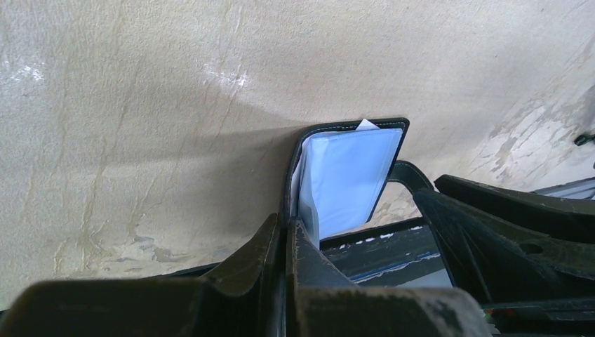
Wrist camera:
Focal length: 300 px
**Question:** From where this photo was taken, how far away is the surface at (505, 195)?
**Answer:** Its depth is about 0.188 metres.

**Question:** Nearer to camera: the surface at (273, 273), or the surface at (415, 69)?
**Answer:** The surface at (273, 273) is nearer.

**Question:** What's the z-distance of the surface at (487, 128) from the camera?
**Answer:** About 0.280 metres.

